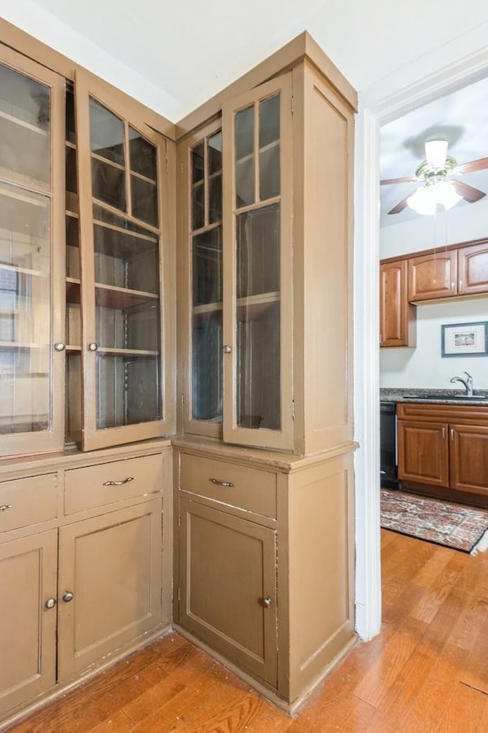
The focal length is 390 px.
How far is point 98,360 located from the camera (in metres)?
1.71

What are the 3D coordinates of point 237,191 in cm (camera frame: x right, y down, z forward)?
(-3, -74, 163)

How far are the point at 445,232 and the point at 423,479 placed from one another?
247 centimetres

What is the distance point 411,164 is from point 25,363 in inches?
121

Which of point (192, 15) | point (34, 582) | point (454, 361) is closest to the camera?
point (34, 582)

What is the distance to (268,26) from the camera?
1.69 meters

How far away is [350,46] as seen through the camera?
1631 millimetres

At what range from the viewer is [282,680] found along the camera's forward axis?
1.37 m

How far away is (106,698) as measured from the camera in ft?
4.65

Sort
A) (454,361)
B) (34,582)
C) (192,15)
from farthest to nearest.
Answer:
(454,361)
(192,15)
(34,582)

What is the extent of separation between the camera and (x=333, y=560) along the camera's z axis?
1.58 meters

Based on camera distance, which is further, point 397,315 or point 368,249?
point 397,315

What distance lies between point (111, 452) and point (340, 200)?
4.63ft

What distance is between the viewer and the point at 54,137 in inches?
60.2

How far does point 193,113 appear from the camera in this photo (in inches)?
72.6

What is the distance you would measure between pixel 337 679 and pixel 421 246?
390 centimetres

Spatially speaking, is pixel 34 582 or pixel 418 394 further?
pixel 418 394

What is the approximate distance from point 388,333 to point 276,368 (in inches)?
117

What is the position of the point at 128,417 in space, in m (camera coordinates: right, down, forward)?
(-0.52, 0.23, 1.78)

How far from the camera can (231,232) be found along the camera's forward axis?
1631mm

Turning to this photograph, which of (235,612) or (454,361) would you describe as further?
(454,361)

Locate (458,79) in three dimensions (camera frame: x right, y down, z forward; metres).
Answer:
(0.81, -1.09, 1.46)

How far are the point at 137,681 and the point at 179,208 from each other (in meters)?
2.03
